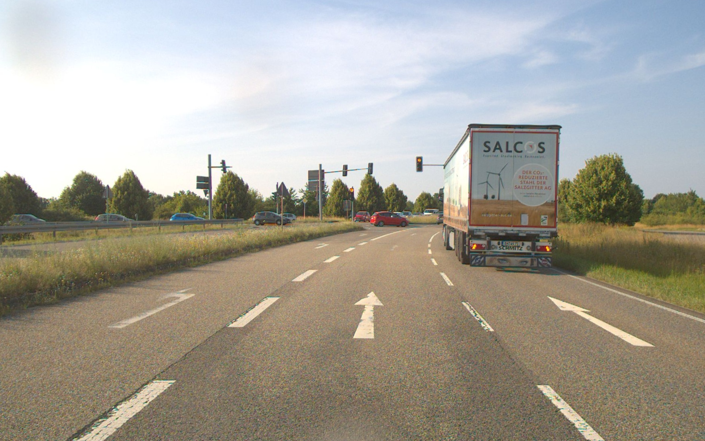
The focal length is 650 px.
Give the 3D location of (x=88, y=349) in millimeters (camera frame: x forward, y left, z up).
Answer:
(7362, 2966, -1377)

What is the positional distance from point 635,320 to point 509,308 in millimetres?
1997

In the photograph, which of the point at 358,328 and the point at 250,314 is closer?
the point at 358,328

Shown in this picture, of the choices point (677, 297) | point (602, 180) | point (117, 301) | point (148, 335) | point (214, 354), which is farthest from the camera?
point (602, 180)

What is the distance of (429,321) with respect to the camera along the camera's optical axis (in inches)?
371

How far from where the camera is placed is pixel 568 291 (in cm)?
1373

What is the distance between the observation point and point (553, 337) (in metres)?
8.46

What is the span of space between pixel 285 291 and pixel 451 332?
4.98m

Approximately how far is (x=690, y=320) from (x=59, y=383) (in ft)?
29.6

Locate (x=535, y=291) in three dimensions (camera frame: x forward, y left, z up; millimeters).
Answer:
(13648, -3877, -1429)

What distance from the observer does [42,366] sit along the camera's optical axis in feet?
21.3

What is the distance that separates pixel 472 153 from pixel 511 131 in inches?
48.6

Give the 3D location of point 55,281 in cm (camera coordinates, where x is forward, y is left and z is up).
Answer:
(1167, 528, -103)

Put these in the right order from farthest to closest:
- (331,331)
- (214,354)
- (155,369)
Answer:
(331,331)
(214,354)
(155,369)

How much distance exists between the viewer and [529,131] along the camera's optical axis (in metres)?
18.0

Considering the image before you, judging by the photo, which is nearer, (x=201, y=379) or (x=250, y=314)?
(x=201, y=379)

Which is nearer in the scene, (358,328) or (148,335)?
(148,335)

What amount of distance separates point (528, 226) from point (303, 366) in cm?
1279

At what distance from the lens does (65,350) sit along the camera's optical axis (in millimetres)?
7317

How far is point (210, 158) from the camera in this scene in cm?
6999

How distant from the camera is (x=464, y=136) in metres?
20.3

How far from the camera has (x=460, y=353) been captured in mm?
7316

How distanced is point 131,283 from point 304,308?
523cm
